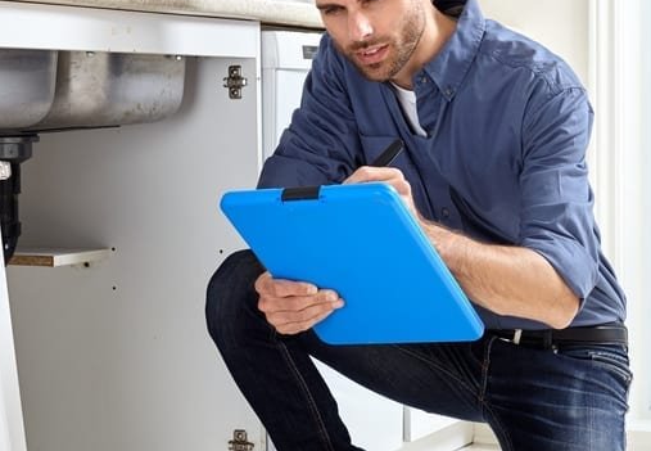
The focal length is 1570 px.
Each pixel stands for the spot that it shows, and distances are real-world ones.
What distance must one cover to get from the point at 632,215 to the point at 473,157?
139cm

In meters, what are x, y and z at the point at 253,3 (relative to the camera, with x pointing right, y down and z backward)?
(-0.12, -0.36, -2.55)

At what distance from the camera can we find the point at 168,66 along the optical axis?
2.48 m

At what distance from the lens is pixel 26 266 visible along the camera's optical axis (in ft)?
8.81

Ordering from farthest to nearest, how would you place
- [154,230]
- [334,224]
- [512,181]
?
[154,230], [512,181], [334,224]

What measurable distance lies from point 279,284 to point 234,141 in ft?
1.89

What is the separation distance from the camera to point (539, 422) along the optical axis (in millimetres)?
2259

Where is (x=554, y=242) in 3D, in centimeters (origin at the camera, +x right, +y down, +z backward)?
(29, 2, -200)

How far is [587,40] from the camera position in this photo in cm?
349

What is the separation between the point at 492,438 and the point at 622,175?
665 mm

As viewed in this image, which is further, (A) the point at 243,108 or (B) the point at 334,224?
(A) the point at 243,108

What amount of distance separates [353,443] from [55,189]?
2.27 ft

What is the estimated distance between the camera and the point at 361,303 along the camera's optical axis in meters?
2.02

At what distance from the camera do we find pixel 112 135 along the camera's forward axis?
269cm

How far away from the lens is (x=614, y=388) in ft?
7.55

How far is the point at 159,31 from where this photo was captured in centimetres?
234

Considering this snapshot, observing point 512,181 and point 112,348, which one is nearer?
point 512,181

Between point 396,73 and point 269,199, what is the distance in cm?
50

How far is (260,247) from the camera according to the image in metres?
1.98

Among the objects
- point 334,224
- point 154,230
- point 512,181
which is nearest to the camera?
point 334,224

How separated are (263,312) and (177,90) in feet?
1.43

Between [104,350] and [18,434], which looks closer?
[18,434]

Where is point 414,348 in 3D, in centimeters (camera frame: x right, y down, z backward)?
(13, 19, -239)
